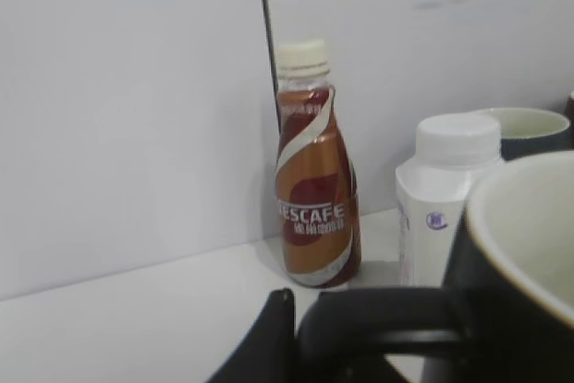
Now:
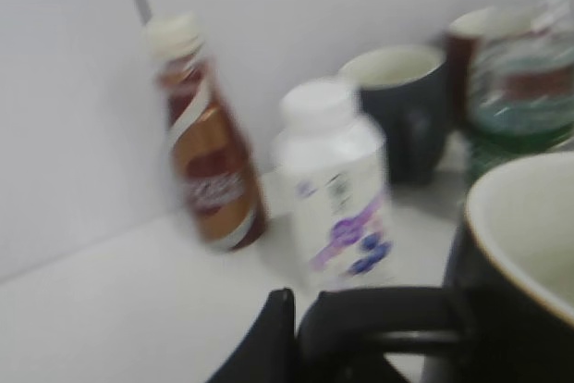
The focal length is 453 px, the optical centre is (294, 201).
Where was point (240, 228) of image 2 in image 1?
[334, 264]
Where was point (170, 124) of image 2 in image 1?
[283, 144]
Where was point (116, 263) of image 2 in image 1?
[195, 283]
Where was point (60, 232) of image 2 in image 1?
[146, 244]
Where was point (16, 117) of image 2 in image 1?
[134, 122]
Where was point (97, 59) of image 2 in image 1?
[219, 79]
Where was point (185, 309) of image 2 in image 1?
hidden
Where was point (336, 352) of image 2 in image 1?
on the gripper
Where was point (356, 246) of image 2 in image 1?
hidden
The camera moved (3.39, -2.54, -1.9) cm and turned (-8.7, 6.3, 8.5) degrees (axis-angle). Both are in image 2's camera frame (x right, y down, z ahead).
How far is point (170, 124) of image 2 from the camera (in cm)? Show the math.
Same point in image 1: (283, 144)
Lens distortion: small
Without the rotation = (283, 144) rotated by (8.7, -6.3, -8.5) degrees = (218, 78)
Disparity in x = 218 - 170 = 48 px
Pixels from centre = 218 - 294 = -76 px
Depth = (focal length * move right - pixels from centre * move ahead) / disparity = (453 * 3.39 - (-76) * (-1.9)) / 48 = (1535.67 - 144.4) / 48 = 1391.27 / 48 = 29.0 cm
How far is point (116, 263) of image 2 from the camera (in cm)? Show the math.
Same point in image 1: (195, 283)
Lens distortion: small
Without the rotation = (195, 283) rotated by (8.7, -6.3, -8.5) degrees = (152, 232)
Disparity in x = 152 - 116 = 36 px
Pixels from centre = 152 - 294 = -142 px
Depth = (focal length * move right - pixels from centre * move ahead) / disparity = (453 * 3.39 - (-142) * (-1.9)) / 36 = (1535.67 - 269.8) / 36 = 1265.87 / 36 = 35.2 cm
